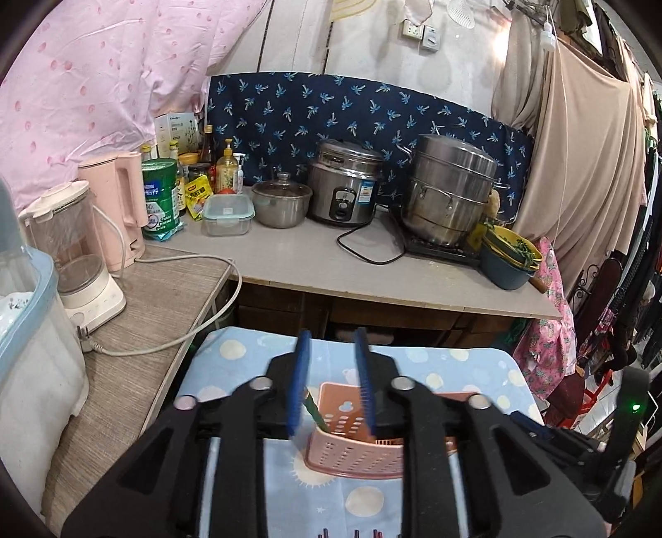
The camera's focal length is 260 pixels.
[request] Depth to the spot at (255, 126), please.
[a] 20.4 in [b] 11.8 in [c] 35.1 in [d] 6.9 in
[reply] c
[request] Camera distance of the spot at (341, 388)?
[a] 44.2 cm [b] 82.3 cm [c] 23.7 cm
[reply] c
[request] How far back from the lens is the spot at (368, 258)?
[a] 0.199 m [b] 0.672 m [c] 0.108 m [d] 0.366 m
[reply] b
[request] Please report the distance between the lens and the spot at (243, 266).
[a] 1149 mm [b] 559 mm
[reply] b
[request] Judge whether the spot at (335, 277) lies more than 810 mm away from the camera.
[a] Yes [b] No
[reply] b
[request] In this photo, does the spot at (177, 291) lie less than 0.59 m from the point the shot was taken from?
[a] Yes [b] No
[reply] a
